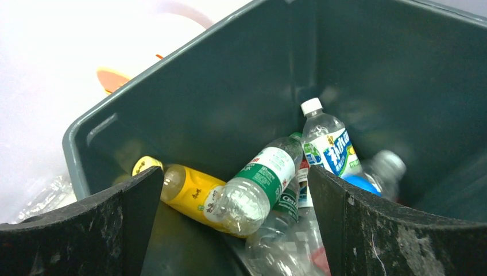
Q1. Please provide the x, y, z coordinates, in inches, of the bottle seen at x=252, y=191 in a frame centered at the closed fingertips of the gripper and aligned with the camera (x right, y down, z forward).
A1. (0.6, 1.6, 5.6)

